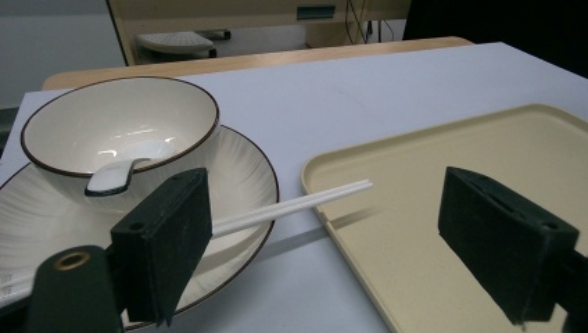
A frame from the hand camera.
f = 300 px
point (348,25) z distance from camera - 1616 mm
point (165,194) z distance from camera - 79 mm
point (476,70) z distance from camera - 494 mm
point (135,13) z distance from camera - 1156 mm
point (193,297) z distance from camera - 168 mm
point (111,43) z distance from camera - 1156 mm
